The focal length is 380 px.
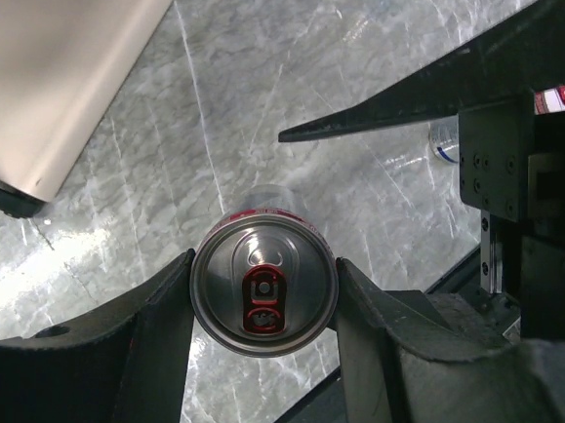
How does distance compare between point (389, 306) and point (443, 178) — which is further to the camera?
point (443, 178)

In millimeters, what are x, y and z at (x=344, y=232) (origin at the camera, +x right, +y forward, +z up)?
(60, 368, -20)

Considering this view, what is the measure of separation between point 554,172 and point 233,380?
11.67 inches

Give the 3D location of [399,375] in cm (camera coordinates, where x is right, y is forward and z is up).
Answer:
(2.0, 6.3, -2.8)

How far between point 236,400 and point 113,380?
29.3 centimetres

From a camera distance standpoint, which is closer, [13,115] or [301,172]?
[13,115]

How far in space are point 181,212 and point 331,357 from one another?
192 millimetres

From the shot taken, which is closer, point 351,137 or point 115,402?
point 115,402

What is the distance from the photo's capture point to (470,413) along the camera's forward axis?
0.046 m

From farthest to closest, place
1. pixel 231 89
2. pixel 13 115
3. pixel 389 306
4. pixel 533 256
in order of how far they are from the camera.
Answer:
pixel 231 89 > pixel 13 115 > pixel 533 256 > pixel 389 306

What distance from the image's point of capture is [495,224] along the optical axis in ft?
0.516

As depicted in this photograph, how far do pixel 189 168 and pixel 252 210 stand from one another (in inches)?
8.71

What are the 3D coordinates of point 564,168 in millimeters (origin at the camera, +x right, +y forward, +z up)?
(89, 119, 14)

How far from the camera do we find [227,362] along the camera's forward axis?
332mm

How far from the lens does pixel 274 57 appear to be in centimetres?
36.2

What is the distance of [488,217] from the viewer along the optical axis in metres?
0.159

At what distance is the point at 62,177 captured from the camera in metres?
0.300

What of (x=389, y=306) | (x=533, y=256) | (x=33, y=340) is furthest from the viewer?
(x=533, y=256)

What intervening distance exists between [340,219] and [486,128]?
230 millimetres

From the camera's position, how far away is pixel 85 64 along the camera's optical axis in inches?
11.64

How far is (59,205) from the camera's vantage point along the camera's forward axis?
0.308m

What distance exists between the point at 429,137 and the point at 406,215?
8.6 centimetres

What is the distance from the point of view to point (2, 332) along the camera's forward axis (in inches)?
11.48
